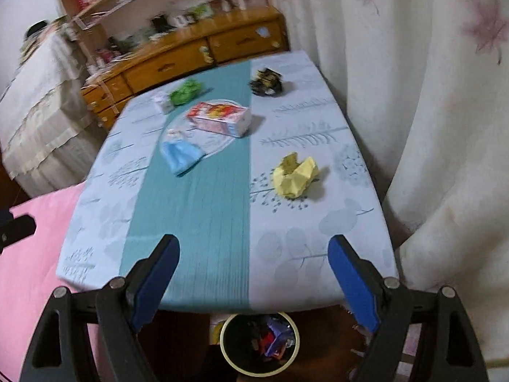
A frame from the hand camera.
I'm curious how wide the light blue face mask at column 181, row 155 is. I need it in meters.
About 0.061 m.
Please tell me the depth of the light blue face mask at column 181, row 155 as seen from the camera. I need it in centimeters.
Maybe 40.4 cm.
